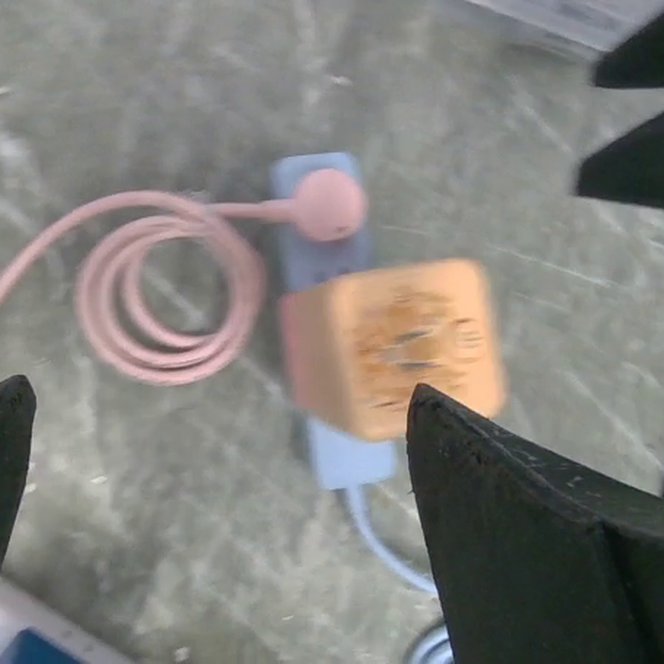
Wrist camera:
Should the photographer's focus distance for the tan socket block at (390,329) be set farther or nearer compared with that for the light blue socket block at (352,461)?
nearer
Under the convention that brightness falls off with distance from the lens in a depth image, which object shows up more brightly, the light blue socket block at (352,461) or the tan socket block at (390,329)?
the tan socket block
